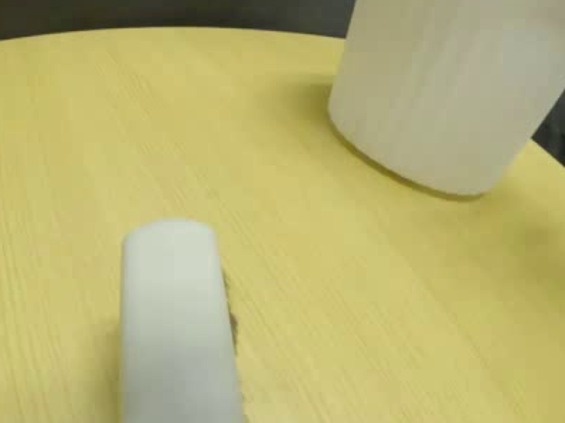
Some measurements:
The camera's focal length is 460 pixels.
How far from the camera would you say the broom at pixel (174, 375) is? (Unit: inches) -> 4.6 in.
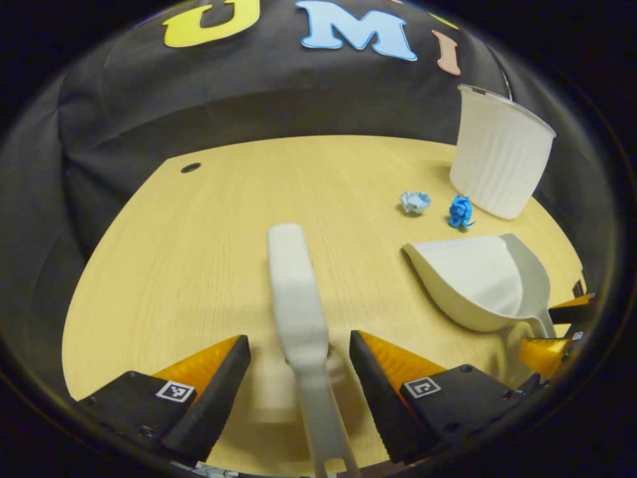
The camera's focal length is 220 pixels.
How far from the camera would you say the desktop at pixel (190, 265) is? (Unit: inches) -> 9.6 in.
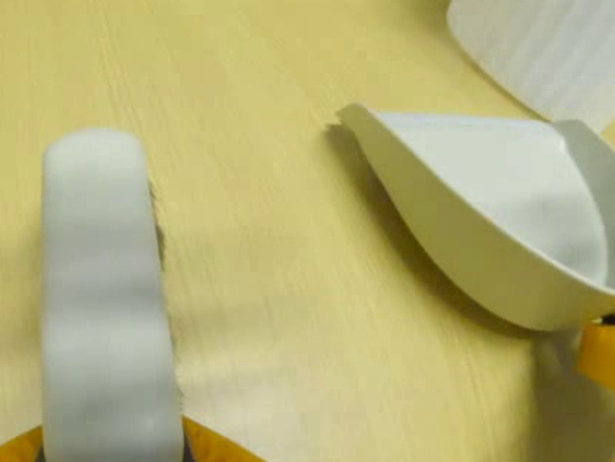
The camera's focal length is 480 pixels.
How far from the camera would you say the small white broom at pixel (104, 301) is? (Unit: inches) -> 4.8 in.
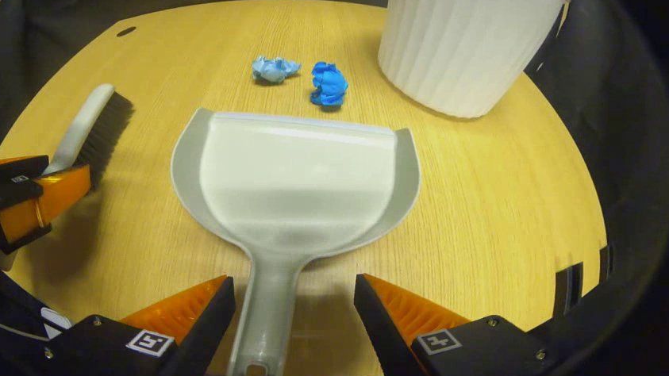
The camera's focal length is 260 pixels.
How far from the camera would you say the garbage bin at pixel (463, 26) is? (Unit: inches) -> 6.4 in.
